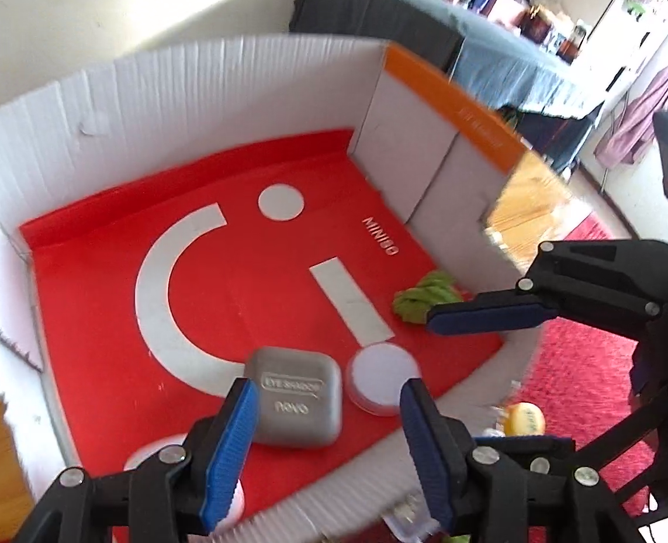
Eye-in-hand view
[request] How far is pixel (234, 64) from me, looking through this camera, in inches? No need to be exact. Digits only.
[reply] 7
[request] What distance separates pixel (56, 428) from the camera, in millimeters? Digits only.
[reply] 132
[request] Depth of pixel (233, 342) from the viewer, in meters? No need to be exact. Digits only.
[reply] 0.19
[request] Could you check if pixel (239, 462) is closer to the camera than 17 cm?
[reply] Yes.
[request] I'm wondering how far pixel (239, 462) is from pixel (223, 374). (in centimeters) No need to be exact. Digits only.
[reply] 9
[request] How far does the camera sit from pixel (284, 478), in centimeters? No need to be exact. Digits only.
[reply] 15
